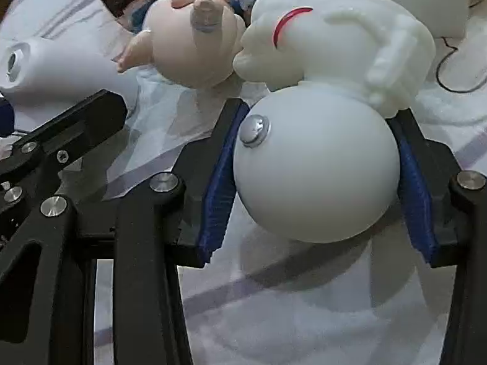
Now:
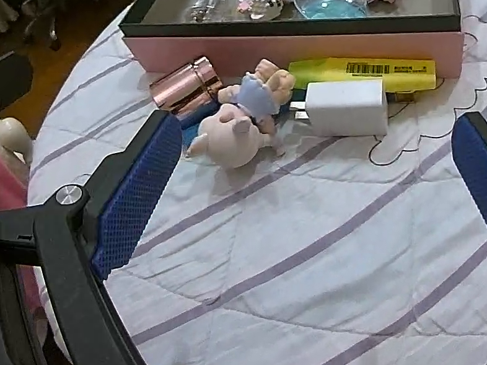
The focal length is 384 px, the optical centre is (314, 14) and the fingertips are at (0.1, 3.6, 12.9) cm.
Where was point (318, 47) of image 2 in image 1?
out of view
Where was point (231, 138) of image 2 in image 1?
[187, 34]
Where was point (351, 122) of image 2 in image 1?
[407, 8]
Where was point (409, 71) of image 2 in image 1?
out of view
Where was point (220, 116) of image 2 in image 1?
out of view
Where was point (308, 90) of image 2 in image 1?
out of view
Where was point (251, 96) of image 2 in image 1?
out of view
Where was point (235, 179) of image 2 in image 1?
[208, 108]
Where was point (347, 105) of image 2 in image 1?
out of view
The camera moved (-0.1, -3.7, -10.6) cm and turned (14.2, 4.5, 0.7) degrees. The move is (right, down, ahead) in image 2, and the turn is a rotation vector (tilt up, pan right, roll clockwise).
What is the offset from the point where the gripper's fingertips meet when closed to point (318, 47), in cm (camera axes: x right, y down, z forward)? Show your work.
Same point in image 1: out of view, so can't triangulate
Depth by eye ≈ 26.5 cm
Right of the camera = (x - centre x) * depth / focal length = (318 - 314) * 26.5 / 384 = 0.3 cm
Down from the camera = (y - centre y) * depth / focal length = (47 - 14) * 26.5 / 384 = 2.3 cm
Offset = (right, down, depth) - fingertips = (0.3, 2.3, 26.5) - (0.1, 3.6, 12.9) = (0.2, -1.3, 13.6) cm
Between the fingers? no
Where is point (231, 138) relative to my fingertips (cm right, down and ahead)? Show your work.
Same point in image 1: (187, 34)
Lens distortion: small
Without the rotation = (187, 34) rotated by (-14.2, -4.5, -0.7) degrees = (146, 137)
Shift in x = 146 - 231 = -85 px
Pixels from centre = 146 - 314 = -168 px
Depth = (focal length * move right - pixels from centre * move ahead) / shift = (384 * (-0.1) - (-168) * (-10.6)) / (-85) = (-38.4 - 1780.8) / (-85) = -1819.2 / (-85) = 21.4 cm
Right of the camera ≈ -4.9 cm
Down from the camera ≈ 7.3 cm
Offset = (right, down, depth) - fingertips = (-4.9, 7.3, 21.4) - (0.1, 3.6, 12.9) = (-5.0, 3.7, 8.5) cm
Between the fingers? no
